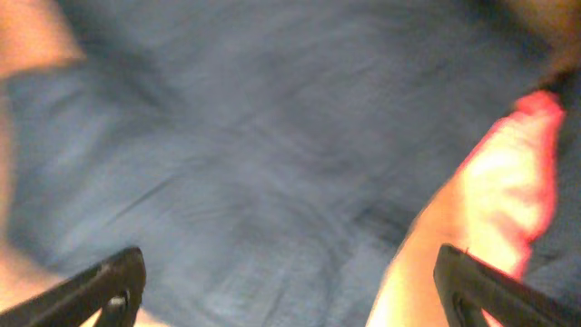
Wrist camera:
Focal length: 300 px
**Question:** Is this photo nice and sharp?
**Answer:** No, it is quite blurry throughout.

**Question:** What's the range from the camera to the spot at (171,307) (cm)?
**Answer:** 35.7 cm

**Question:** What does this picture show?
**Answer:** It shows a blurry close-up of rumpled dark blue-grey cloth on an orange-tan surface, with two dark gripper tips at the bottom corners.

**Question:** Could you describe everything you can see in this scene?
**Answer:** A large piece of dark blue-grey fabric lies crumpled across most of the view, on what looks like an orange-tan surface. At the right there is a bright patch of orange and pinkish red with more dark material beside it. Two dark gripper fingertips poke in from the bottom corners.

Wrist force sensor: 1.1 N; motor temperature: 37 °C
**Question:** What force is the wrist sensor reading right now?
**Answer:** The wrist force sensor reads 1.1 N.

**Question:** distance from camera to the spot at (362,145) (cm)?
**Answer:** 27.7 cm

